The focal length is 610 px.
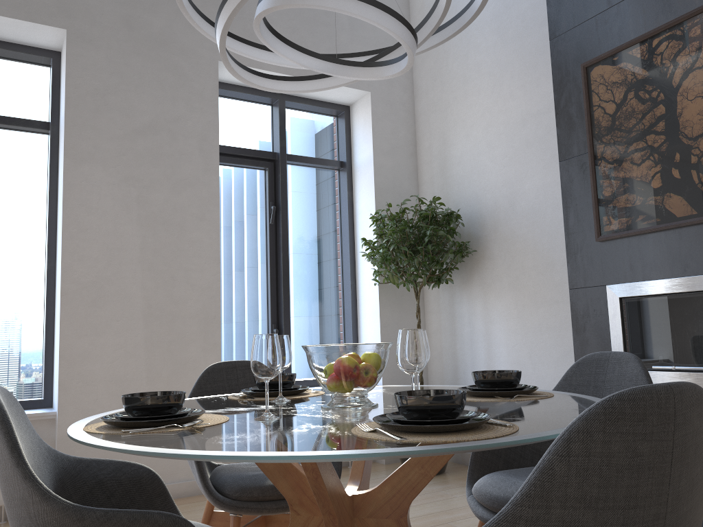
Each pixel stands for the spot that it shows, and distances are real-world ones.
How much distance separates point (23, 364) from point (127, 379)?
73cm

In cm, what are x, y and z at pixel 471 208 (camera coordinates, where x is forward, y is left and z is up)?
(461, -91, 41)

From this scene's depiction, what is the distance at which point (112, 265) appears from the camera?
3.86m

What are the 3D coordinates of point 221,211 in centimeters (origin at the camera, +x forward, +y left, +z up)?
(476, 102, 41)

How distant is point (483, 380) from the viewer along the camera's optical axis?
194cm

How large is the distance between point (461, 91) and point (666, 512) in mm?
4244

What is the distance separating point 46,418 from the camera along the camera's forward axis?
12.2 ft

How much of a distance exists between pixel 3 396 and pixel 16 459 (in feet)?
0.91

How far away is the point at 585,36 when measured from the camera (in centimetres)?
337

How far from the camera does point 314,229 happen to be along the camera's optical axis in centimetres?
517

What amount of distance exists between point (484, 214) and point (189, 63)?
7.78 ft

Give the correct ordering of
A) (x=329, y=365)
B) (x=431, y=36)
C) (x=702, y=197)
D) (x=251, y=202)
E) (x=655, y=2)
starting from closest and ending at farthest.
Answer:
(x=329, y=365) → (x=431, y=36) → (x=702, y=197) → (x=655, y=2) → (x=251, y=202)

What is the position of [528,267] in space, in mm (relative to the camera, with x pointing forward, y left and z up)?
(4101, -1191, -25)

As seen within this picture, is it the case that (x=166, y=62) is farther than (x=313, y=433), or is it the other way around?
(x=166, y=62)

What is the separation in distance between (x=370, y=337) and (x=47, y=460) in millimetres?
3434

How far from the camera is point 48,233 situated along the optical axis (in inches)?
158

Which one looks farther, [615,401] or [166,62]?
[166,62]

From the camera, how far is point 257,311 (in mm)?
4811

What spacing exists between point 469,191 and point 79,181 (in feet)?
8.97

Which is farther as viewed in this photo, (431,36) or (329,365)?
(431,36)

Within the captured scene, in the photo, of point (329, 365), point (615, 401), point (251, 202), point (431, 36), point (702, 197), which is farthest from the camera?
point (251, 202)

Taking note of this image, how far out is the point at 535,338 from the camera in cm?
403

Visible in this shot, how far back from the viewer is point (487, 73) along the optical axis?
177 inches
